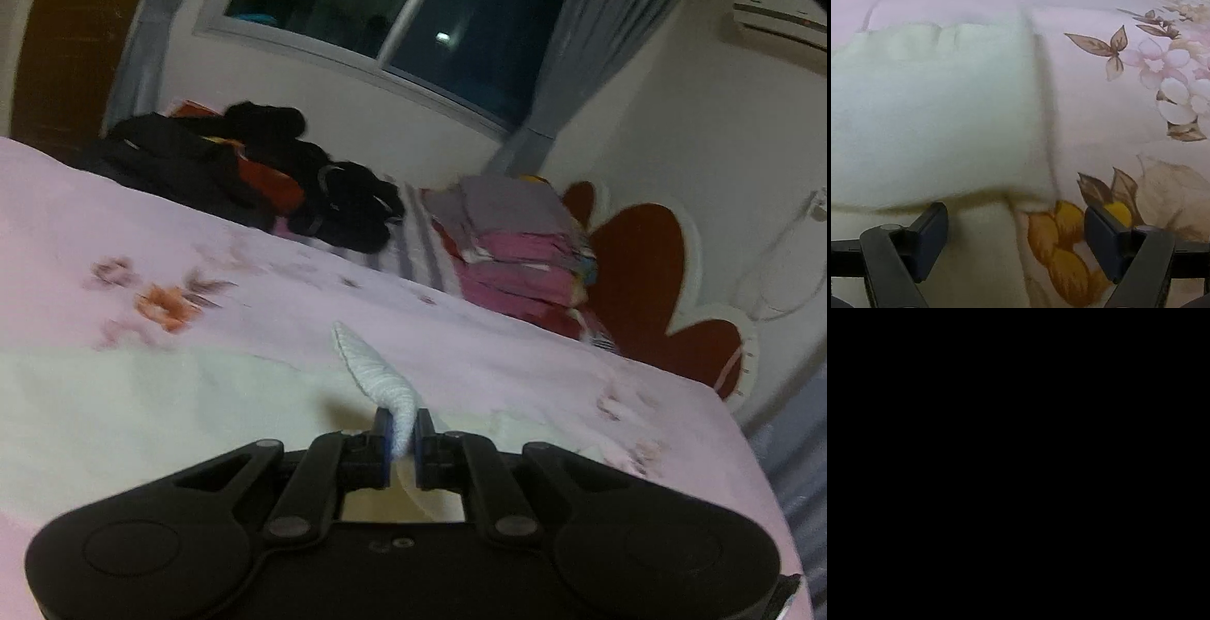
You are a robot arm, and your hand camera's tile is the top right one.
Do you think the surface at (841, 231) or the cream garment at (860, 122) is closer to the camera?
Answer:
the surface at (841, 231)
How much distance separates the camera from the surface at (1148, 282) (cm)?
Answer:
7.1 centimeters
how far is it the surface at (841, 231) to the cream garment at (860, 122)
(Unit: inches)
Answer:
2.9 inches
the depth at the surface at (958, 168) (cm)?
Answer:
17.8 centimeters
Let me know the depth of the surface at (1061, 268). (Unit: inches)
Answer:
5.9 inches
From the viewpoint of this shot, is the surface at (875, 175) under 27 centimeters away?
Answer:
yes
